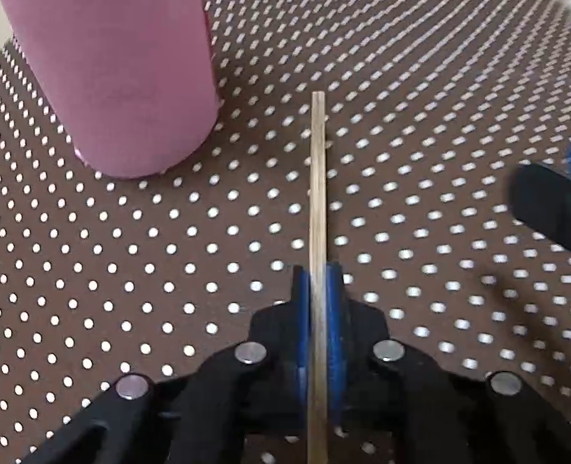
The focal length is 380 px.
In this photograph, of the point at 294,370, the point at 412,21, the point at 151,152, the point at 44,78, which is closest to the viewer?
the point at 294,370

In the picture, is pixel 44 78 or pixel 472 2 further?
pixel 472 2

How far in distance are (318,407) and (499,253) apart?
0.10 meters

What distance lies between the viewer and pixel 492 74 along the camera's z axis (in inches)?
7.72

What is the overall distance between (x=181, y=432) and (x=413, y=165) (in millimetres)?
147

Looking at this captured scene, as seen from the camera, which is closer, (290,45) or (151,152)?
(151,152)

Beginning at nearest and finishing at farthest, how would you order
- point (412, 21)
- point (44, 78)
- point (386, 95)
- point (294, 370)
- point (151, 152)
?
point (294, 370), point (44, 78), point (151, 152), point (386, 95), point (412, 21)

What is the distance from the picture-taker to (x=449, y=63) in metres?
0.20

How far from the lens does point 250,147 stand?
172 mm

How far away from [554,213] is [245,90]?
0.16 m

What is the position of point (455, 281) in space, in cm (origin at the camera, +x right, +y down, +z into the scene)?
(6.7, 2.1, 14.1)

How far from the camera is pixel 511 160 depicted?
167mm

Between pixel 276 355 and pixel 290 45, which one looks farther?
pixel 290 45

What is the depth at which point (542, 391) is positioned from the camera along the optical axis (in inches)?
4.63

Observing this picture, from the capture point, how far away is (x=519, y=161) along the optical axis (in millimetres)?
167

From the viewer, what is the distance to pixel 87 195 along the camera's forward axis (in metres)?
0.16

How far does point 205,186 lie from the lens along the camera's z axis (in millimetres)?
163

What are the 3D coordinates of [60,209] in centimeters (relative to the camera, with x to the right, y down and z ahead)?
(-10.6, -0.7, 15.7)

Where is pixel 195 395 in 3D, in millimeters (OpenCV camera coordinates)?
(-18, 33, 71)

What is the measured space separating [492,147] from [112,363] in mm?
200

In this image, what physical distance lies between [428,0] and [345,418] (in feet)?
0.93

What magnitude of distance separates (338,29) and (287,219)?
138 millimetres

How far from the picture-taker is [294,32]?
0.21m
